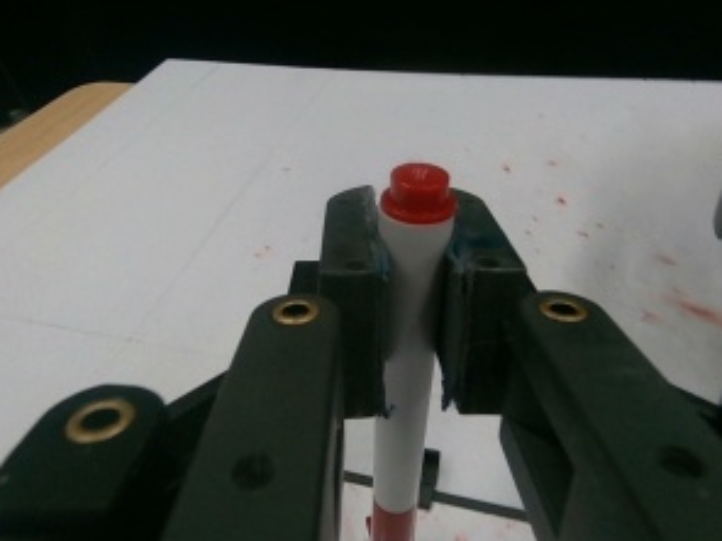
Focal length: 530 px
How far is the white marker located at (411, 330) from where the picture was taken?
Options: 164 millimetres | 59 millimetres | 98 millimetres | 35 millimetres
98 millimetres
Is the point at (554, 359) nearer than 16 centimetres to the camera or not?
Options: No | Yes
Yes
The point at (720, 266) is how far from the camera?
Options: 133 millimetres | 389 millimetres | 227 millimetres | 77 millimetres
227 millimetres
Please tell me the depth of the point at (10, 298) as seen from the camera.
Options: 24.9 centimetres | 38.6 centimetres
24.9 centimetres
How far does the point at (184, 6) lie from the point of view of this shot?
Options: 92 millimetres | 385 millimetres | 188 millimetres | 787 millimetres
787 millimetres
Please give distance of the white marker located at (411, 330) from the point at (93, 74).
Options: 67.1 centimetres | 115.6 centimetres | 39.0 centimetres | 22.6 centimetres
115.6 centimetres
